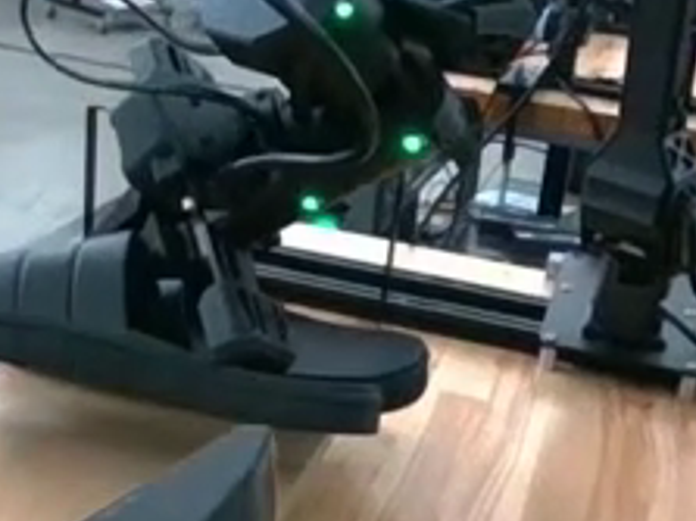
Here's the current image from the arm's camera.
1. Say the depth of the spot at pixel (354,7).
45.0 cm, roughly.
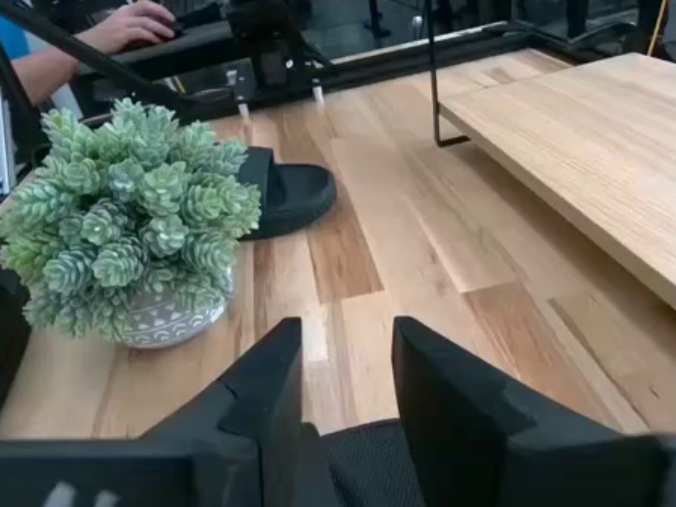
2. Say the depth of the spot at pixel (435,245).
35.6 cm, roughly.
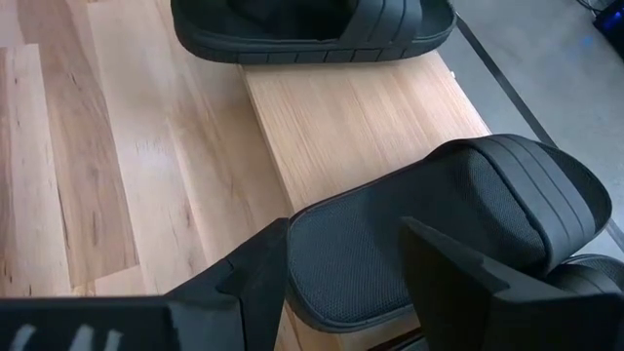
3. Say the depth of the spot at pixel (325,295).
16.8 cm, roughly.
